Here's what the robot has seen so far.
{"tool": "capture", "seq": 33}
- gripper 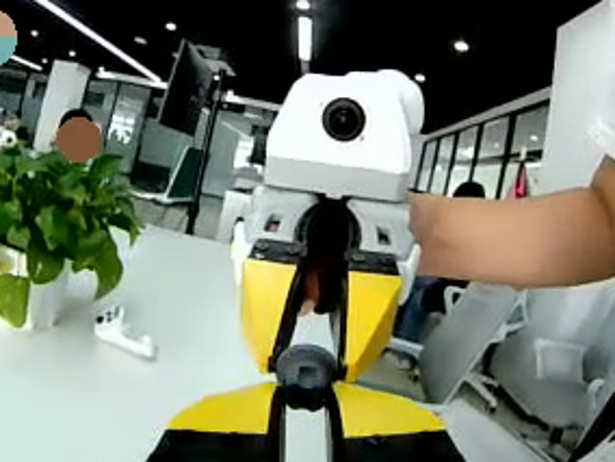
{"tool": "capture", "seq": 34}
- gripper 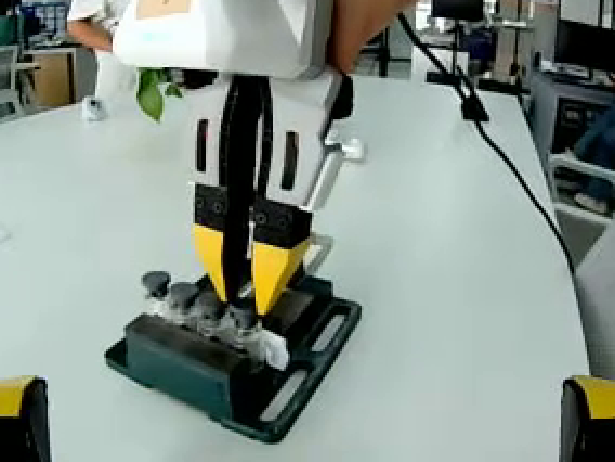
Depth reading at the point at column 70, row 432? 24.0 centimeters
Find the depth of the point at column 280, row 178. 21.2 centimeters
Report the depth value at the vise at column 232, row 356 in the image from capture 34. 24.2 centimeters
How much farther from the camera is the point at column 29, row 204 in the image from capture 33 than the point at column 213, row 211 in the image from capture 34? 30.5 centimeters
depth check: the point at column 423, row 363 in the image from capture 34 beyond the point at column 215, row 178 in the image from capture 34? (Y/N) Y
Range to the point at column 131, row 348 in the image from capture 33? 63.4 centimeters
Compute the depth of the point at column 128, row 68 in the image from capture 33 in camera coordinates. 491.9 centimeters
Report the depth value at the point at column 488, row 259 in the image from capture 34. 48.7 centimeters
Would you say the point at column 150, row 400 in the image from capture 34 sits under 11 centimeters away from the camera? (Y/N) N
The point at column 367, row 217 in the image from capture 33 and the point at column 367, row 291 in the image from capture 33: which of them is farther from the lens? the point at column 367, row 217 in the image from capture 33
